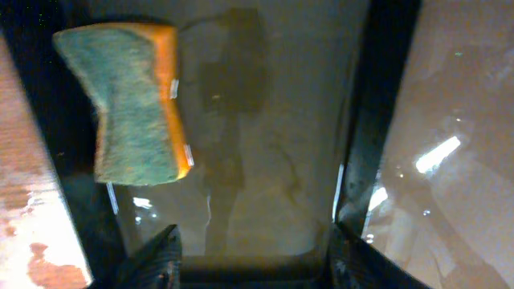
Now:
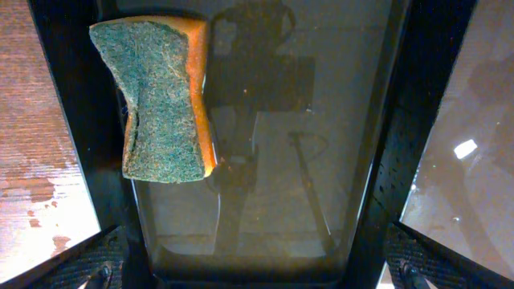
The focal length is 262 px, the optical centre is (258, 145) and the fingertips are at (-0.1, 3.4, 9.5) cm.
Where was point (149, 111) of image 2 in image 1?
[120, 115]
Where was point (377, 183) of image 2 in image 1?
[348, 180]
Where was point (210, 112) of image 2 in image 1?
[184, 116]
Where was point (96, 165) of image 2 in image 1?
[71, 170]
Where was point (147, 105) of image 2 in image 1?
[118, 109]
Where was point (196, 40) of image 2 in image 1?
[164, 46]
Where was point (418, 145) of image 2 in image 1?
[379, 143]
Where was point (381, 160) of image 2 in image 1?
[350, 158]
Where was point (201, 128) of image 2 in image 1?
[174, 131]
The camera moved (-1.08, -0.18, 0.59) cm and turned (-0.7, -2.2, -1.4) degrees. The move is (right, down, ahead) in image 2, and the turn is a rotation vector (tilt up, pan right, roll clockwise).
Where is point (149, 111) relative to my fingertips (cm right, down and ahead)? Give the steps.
In image 1: (120, 115)
Lens distortion: small
Corrected for the turn = (120, 115) rotated by (0.7, 2.2, 1.4) degrees = (133, 109)
Shift in x = 133 - 149 = -16 px
Pixels from centre = 133 - 258 = -125 px
Depth = (focal length * move right - pixels from centre * move ahead) / shift = (262 * (-1.08) - (-125) * 0.59) / (-16) = (-282.96 - (-73.75)) / (-16) = -209.21 / (-16) = 13.1 cm
Right of the camera = (x - centre x) * depth / focal length = (149 - 258) * 13.1 / 262 = -5.4 cm
Down from the camera = (y - centre y) * depth / focal length = (111 - 145) * 13.1 / 262 = -1.7 cm
Offset = (right, down, depth) - fingertips = (-5.4, -1.7, 13.1) - (-0.1, 3.4, 9.5) = (-5.3, -5.1, 3.6) cm
Is that point where the fingertips would close? no
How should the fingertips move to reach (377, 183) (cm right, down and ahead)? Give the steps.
In image 1: (348, 180)
Lens distortion: small
Corrected for the turn = (348, 180) rotated by (0.7, 2.2, 1.4) degrees = (358, 180)
Shift in x = 358 - 377 = -19 px
Pixels from centre = 358 - 258 = 100 px
Depth = (focal length * move right - pixels from centre * move ahead) / shift = (262 * (-1.08) - 100 * 0.59) / (-19) = (-282.96 - 59) / (-19) = -341.96 / (-19) = 18.0 cm
Right of the camera ≈ 8.3 cm
Down from the camera ≈ 2.7 cm
Offset = (right, down, depth) - fingertips = (8.3, 2.7, 18.0) - (-0.1, 3.4, 9.5) = (8.4, -0.7, 8.5) cm
Is that point where the fingertips would close? no
